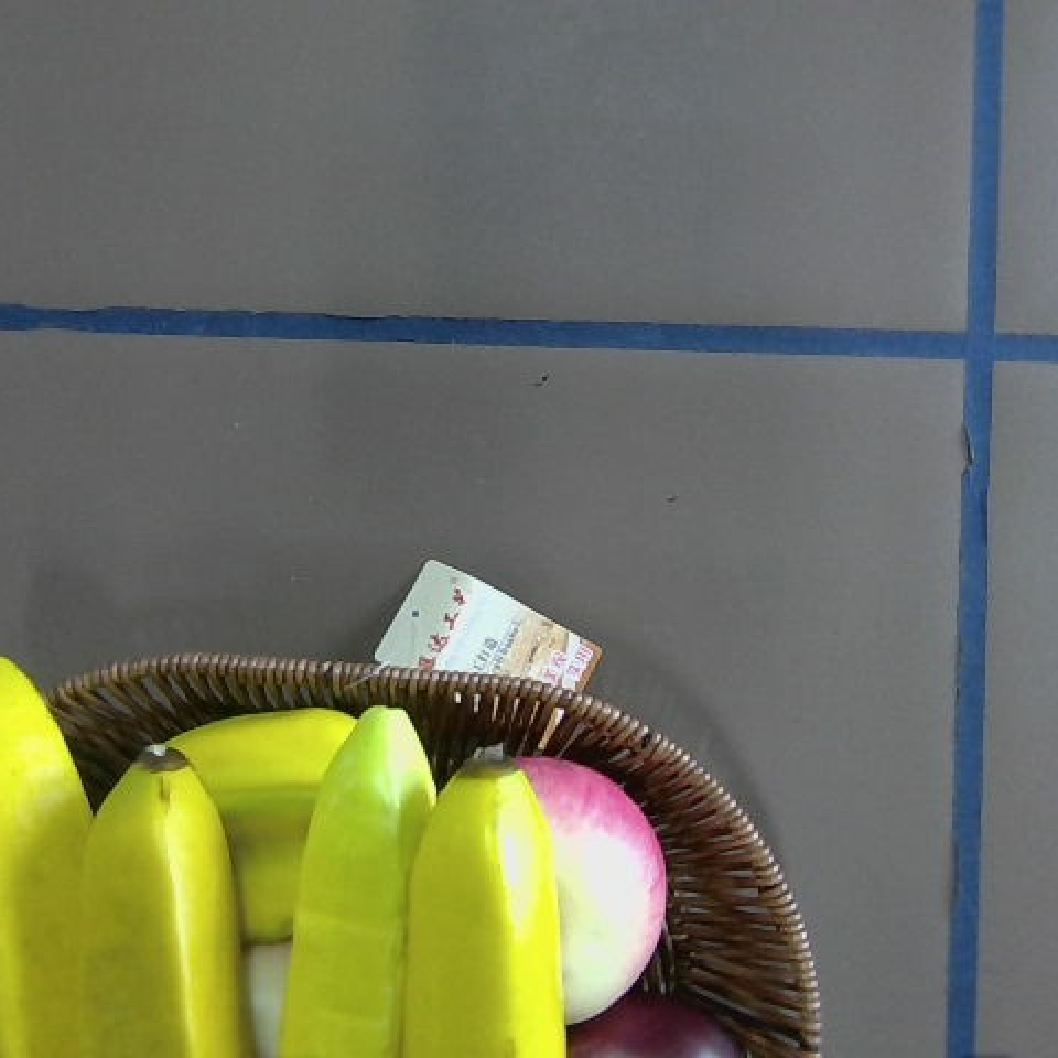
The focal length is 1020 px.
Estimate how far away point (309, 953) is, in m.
0.275
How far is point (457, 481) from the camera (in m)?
0.379
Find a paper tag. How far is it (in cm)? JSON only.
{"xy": [457, 627], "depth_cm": 36.6}
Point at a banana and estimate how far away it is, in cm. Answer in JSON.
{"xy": [481, 942], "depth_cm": 25.6}
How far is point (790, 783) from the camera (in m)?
0.372
